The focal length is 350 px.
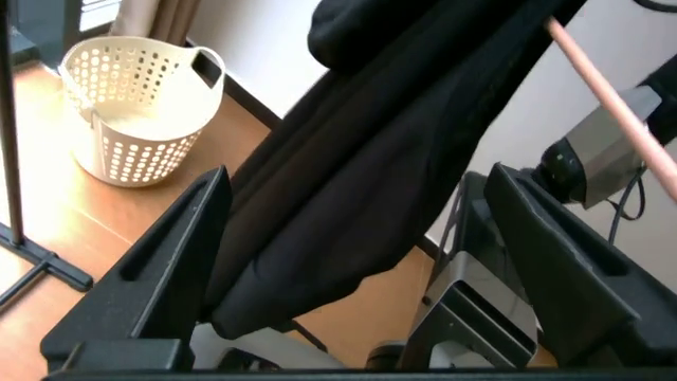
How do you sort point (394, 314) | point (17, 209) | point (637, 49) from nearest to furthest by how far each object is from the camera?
point (17, 209), point (637, 49), point (394, 314)

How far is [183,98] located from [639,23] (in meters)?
1.34

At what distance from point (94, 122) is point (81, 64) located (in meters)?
0.26

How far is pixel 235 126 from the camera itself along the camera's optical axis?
4.696ft

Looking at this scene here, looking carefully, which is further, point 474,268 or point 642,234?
point 642,234

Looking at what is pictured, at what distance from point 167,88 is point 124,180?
1.033 ft

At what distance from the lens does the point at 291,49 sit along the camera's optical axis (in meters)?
1.25

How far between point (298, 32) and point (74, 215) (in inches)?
35.66

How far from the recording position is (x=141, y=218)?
1.04 m

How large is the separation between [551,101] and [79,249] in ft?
4.93

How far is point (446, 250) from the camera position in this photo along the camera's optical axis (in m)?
0.47

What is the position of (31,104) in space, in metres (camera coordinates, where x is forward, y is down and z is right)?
(1.032, -0.263, -0.927)

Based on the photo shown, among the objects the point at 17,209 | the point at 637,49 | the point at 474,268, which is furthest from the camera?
the point at 637,49

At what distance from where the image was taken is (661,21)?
0.92 meters

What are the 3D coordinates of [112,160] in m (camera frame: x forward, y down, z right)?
(0.913, -0.082, -0.599)

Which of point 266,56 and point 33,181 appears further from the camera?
point 266,56

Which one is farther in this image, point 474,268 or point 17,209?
point 17,209

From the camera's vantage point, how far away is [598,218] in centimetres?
126.3

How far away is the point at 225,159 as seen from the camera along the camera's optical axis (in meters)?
1.32

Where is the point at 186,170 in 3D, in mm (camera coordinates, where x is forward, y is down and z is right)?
(1207, -70, -526)

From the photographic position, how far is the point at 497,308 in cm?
41.6

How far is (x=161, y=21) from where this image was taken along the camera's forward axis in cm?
105.4

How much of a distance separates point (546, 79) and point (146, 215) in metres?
1.35
